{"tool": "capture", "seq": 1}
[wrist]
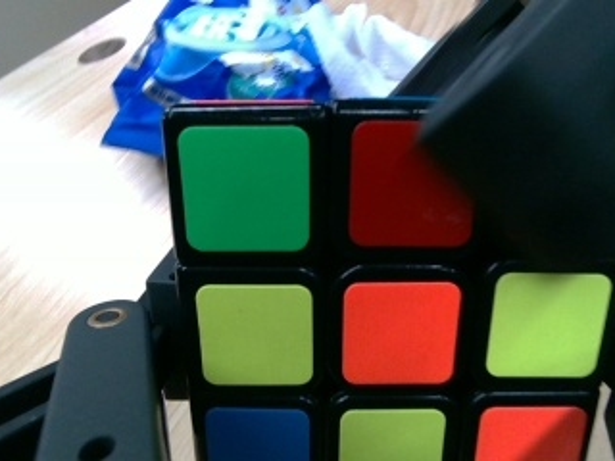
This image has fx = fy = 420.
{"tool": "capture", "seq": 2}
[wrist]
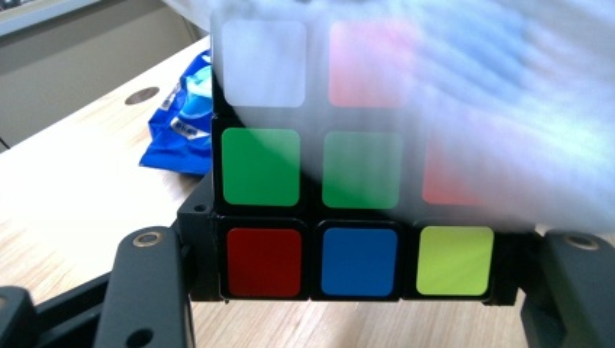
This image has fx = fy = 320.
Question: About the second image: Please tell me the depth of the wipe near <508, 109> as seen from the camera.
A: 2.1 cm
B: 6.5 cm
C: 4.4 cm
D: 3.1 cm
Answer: B

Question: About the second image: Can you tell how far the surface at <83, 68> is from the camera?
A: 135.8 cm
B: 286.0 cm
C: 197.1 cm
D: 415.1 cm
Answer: A

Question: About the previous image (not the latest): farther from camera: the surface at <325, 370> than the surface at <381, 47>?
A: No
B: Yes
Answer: A

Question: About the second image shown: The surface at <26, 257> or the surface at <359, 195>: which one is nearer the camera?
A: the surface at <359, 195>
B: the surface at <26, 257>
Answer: A

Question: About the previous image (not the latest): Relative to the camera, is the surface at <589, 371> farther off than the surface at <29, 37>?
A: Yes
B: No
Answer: B

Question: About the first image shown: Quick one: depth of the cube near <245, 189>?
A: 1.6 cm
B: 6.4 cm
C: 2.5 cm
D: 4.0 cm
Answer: B

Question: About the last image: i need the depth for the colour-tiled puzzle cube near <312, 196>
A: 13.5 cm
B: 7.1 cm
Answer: B

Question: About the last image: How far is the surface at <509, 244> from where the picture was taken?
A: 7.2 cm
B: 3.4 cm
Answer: A

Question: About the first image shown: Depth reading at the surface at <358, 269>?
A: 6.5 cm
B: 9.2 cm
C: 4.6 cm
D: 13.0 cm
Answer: A

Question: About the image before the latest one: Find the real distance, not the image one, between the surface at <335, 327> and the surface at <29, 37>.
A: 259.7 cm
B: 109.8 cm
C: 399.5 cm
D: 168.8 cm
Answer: D

